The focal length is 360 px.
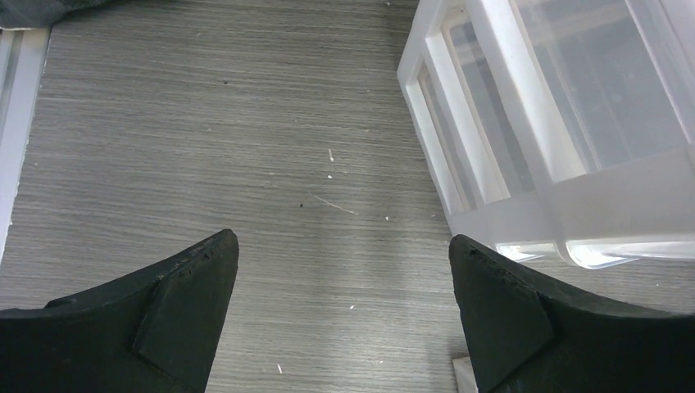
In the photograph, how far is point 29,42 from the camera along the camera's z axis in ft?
0.973

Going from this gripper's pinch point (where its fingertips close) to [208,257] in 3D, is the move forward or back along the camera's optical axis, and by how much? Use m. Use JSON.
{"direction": "back", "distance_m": 0.032}

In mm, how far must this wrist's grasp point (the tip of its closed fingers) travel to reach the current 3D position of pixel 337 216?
128

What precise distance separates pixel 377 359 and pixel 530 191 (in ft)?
0.559

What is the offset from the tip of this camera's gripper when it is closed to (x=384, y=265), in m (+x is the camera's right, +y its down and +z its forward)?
(0.031, 0.034, 0.123)

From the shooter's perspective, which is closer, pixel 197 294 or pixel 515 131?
pixel 197 294

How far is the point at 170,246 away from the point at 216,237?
0.536 ft

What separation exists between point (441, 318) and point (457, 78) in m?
0.173

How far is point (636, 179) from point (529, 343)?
0.220 feet

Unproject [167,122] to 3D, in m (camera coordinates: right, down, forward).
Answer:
(-0.145, -0.062, 0.285)

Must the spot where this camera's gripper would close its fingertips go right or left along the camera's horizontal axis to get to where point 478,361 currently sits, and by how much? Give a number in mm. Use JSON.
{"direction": "right", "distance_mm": 46}

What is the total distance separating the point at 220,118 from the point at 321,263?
0.142 metres

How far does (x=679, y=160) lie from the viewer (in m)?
0.094

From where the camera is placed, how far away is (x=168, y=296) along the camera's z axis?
9.1 centimetres

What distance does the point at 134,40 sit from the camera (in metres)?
0.294

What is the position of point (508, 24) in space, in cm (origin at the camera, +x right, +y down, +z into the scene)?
(6.9, -7.4, 14.9)

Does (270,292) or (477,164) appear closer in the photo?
(477,164)

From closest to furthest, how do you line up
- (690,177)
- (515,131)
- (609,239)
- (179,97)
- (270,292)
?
(690,177) → (609,239) → (515,131) → (270,292) → (179,97)

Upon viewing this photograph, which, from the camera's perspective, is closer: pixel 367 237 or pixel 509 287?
pixel 509 287

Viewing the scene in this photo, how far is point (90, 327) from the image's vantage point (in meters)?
0.064

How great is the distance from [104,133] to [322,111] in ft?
0.579

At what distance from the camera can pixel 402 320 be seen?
0.267 metres

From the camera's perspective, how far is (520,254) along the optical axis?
203 mm

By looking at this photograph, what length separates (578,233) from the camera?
0.135m

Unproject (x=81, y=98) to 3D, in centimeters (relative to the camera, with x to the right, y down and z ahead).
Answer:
(-21.7, -8.2, 28.6)

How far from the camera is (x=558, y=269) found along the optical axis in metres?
0.276

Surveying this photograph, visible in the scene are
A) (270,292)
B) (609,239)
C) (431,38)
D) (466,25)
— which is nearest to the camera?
(609,239)
